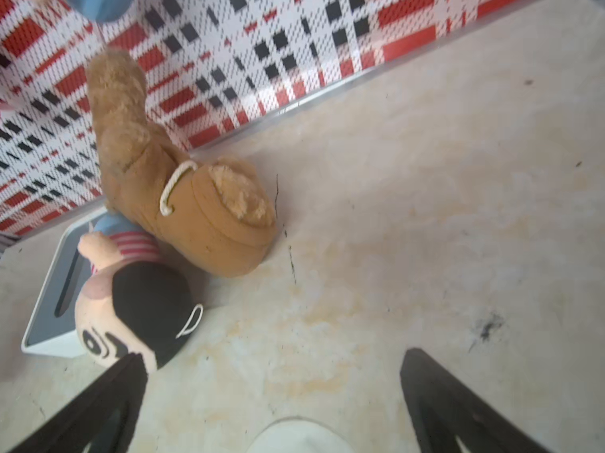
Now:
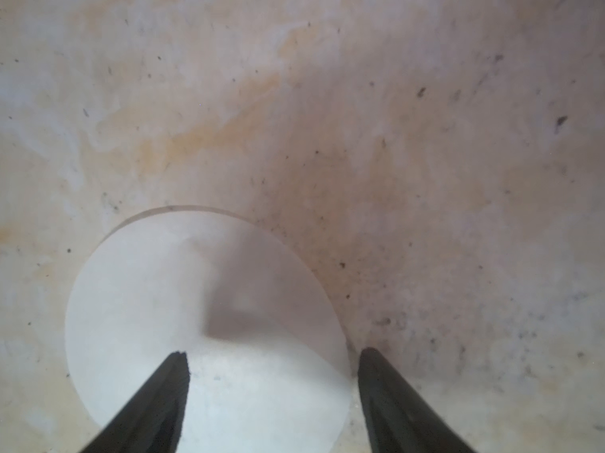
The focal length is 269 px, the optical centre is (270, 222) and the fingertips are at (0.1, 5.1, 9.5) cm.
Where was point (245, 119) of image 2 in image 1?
[336, 379]
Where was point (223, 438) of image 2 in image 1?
out of view
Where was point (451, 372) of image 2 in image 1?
out of view
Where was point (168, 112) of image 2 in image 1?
[304, 369]
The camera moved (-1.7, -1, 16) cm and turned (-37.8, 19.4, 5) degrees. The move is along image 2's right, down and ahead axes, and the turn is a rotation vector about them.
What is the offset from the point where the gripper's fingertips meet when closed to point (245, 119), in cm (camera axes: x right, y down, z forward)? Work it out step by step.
Same point in image 1: (336, 379)
Lens distortion: small, but non-square pixels can throw off triangulation
Estimated depth ~ 9.8 cm
Right of the camera ~ -0.9 cm
Down from the camera ~ -3.5 cm
Offset = (right, down, depth) - fingertips = (-0.9, -3.5, 9.8) - (0.1, 5.1, 9.5) = (-1.0, -8.6, 0.3) cm
If I closed now, would that point be between the fingertips? no
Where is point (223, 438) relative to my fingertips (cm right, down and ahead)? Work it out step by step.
Same point in image 1: out of view, so can't triangulate
Estimated depth ~ 11.9 cm
Right of the camera ~ -2.1 cm
Down from the camera ~ 9.0 cm
Offset = (right, down, depth) - fingertips = (-2.1, 9.0, 11.9) - (0.1, 5.1, 9.5) = (-2.2, 3.9, 2.4) cm
If I closed now, would that point be between the fingertips? no
